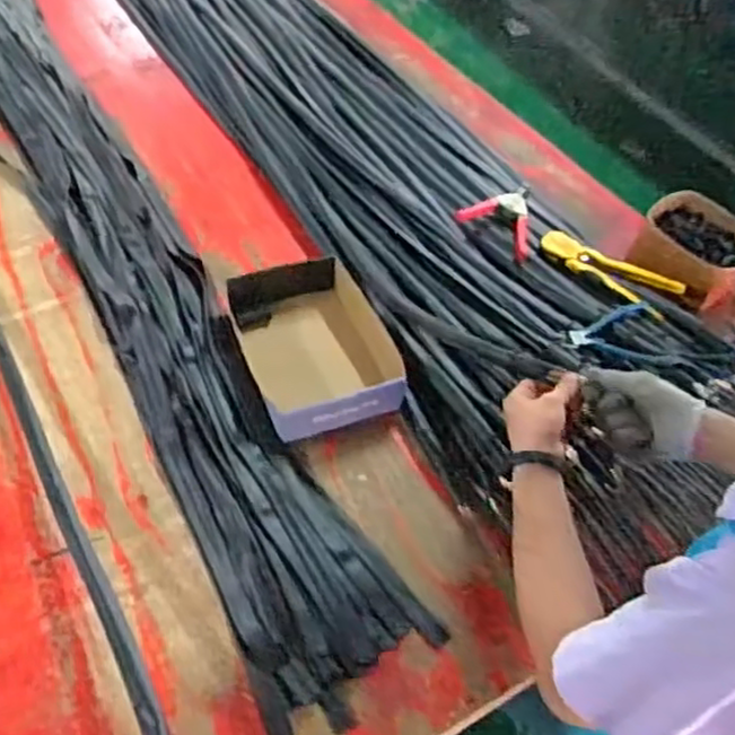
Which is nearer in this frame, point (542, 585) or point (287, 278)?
point (542, 585)

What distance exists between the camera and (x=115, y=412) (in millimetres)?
1056

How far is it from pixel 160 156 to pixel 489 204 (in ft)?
2.080

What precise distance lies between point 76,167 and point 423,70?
0.795 meters

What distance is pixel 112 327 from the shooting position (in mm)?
1131

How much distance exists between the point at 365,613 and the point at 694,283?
0.656 meters

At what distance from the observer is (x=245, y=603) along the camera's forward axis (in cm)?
91.4

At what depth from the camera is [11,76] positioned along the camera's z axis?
148.3 cm

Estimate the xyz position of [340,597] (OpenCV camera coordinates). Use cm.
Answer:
(-3.7, 25.1, 91.7)

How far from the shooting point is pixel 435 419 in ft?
3.524

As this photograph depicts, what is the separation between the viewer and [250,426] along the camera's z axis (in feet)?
3.424

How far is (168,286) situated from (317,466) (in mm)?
361

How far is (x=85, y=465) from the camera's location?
1010 mm

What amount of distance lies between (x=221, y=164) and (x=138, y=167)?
15.8cm

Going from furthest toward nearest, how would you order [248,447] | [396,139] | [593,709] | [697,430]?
[396,139], [248,447], [697,430], [593,709]

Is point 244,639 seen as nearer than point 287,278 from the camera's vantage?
Yes

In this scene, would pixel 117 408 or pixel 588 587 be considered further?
pixel 117 408

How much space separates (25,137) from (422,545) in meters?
1.002

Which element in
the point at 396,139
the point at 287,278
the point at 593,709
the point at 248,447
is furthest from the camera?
the point at 396,139

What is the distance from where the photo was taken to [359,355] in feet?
3.782

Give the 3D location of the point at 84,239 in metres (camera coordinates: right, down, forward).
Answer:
(-0.447, -0.201, 1.206)

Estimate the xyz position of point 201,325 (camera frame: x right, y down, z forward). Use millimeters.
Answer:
(-243, -62, 1135)

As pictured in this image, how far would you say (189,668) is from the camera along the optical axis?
0.881 metres
